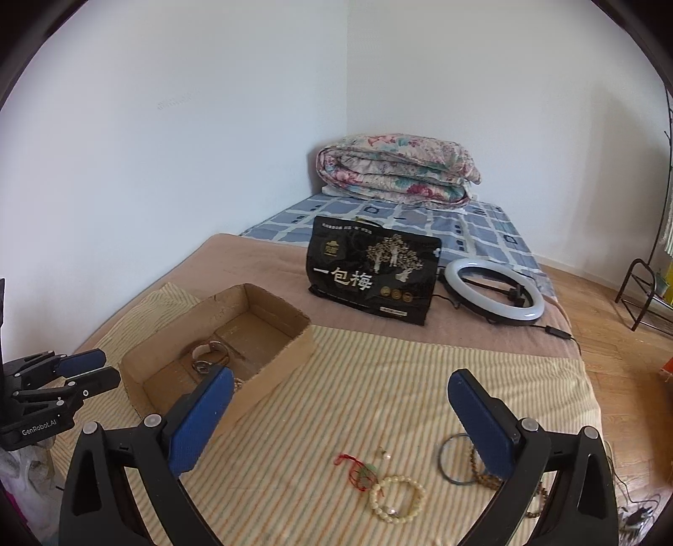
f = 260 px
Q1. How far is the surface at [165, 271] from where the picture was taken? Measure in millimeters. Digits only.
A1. 574

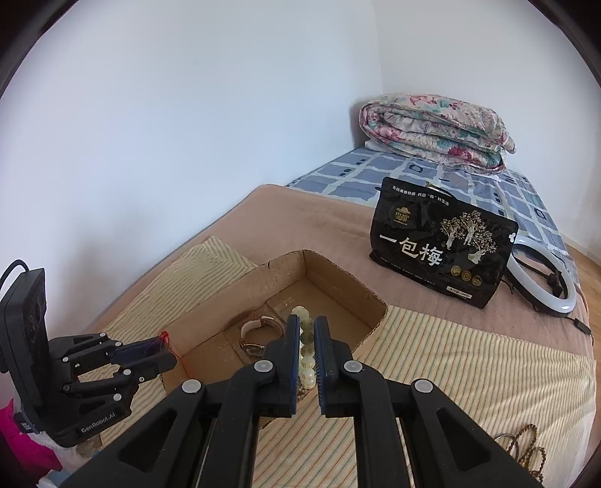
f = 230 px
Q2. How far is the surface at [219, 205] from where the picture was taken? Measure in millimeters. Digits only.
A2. 573

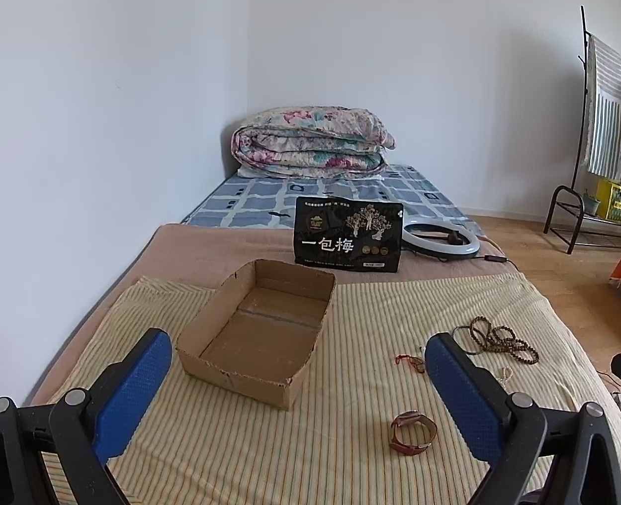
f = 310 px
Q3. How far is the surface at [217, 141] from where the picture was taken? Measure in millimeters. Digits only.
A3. 1230

